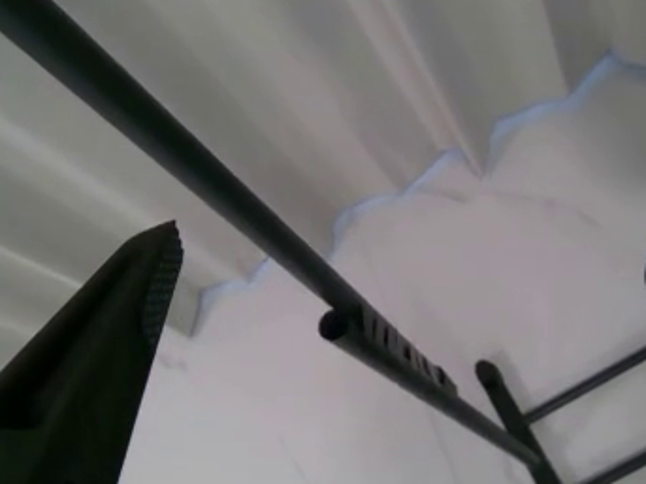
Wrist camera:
Estimate the camera's range to point x=437, y=14. Measure in centimetres. Answer in JSON.

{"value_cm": 105.5}

How far is point x=635, y=430 from me, looking through this camera, in centimetres? Answer in JSON.

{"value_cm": 94.0}

From where this photo was taken, how far away is point x=537, y=245, in centimetres? Answer in JSON.

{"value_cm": 116.9}

How much is the distance from point x=294, y=98 to point x=537, y=245, in centimetres? Answer in JSON.

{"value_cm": 54.2}

What's the depth to point x=238, y=159, in centimetres? Answer in JSON.

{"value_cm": 114.8}

If I'm looking through this camera, how far away is point x=496, y=243, in centimetres? Answer in JSON.

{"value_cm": 121.2}

distance camera point x=294, y=98
Measure in centimetres. Answer in JSON.

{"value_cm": 112.9}

